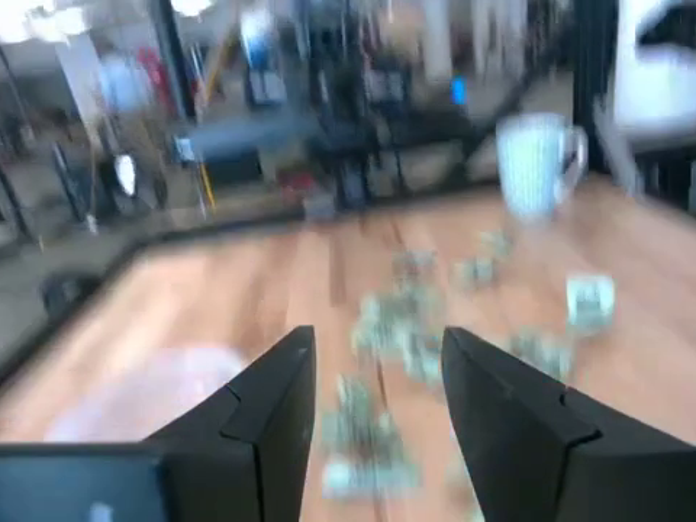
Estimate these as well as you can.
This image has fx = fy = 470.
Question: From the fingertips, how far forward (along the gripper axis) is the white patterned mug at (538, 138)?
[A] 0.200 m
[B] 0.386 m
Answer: B

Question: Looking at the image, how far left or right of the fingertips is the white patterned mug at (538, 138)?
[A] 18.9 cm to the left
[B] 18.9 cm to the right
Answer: B

